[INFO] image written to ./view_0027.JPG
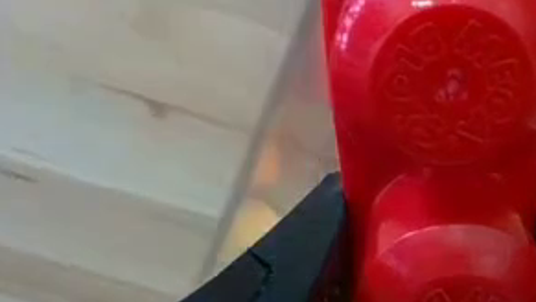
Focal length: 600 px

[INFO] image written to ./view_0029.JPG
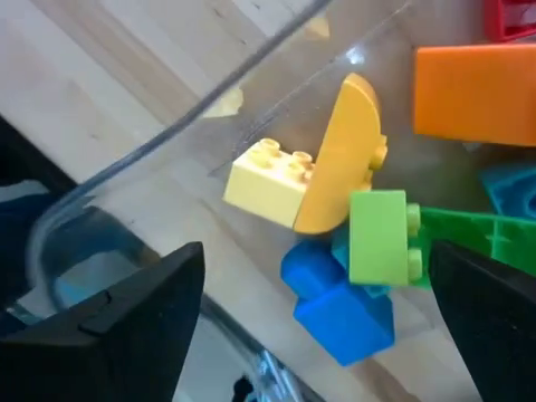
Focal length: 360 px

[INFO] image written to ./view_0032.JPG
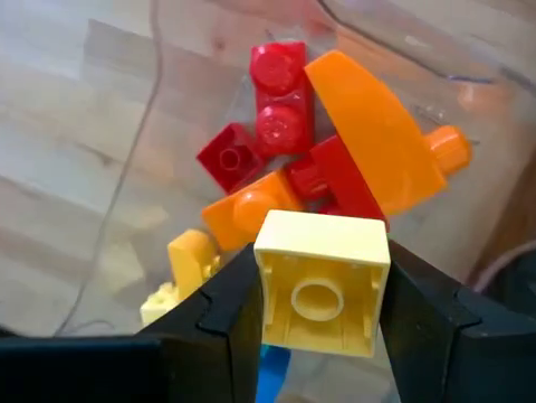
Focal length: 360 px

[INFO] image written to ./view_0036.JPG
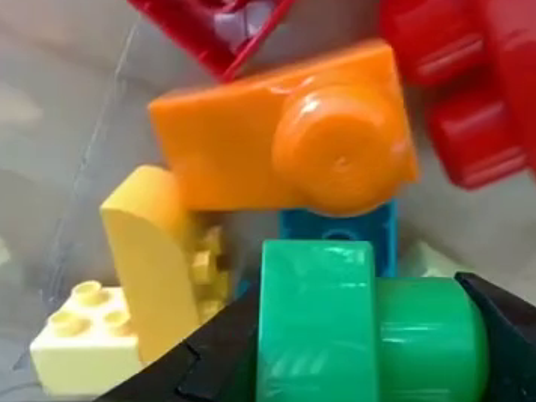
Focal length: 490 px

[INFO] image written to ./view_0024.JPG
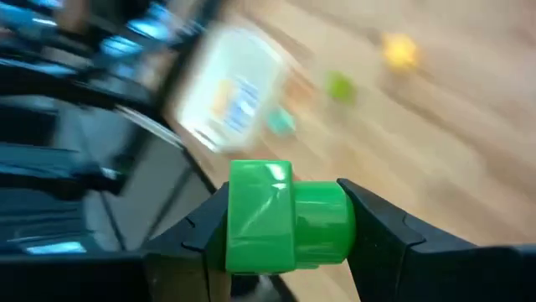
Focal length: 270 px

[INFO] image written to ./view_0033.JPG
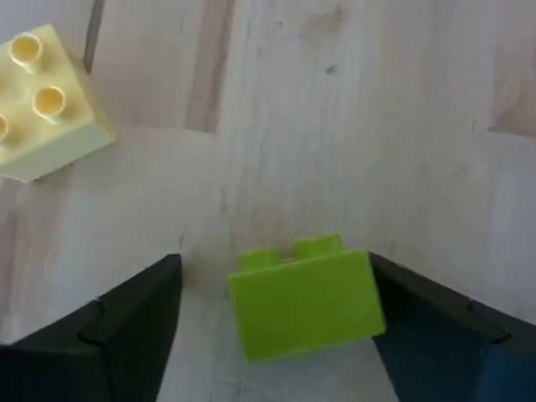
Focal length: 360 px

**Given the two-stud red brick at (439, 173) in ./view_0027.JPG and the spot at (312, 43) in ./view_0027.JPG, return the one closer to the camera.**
the two-stud red brick at (439, 173) in ./view_0027.JPG

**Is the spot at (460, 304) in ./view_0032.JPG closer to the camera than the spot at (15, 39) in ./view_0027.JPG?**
yes

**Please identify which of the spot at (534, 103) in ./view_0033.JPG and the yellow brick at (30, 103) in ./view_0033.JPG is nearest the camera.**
the yellow brick at (30, 103) in ./view_0033.JPG

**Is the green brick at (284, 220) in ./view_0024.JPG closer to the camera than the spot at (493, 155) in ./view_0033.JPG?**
yes

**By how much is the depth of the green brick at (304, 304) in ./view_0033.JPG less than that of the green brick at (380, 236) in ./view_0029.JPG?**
4.2 cm

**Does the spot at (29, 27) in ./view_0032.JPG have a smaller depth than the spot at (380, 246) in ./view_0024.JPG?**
no

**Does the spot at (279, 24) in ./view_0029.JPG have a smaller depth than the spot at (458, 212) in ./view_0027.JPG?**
no

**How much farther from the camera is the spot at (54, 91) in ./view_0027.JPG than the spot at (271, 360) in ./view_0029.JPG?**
5.2 cm

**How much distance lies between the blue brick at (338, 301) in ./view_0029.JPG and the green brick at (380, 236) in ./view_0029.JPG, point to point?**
5.3 cm

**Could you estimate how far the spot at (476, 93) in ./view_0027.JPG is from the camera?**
6.9 cm

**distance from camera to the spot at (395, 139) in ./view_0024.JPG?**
36.4 cm

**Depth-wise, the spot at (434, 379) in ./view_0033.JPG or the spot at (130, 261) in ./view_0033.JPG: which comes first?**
the spot at (434, 379) in ./view_0033.JPG

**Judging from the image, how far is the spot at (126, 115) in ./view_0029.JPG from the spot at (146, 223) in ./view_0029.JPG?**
6.4 cm

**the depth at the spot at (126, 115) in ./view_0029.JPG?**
19.6 cm

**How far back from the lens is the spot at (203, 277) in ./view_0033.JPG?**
10.8 cm

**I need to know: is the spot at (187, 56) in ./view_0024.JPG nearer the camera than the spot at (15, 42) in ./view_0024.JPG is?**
yes

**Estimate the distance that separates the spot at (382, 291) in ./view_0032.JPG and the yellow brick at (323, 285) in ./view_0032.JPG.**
1.4 cm

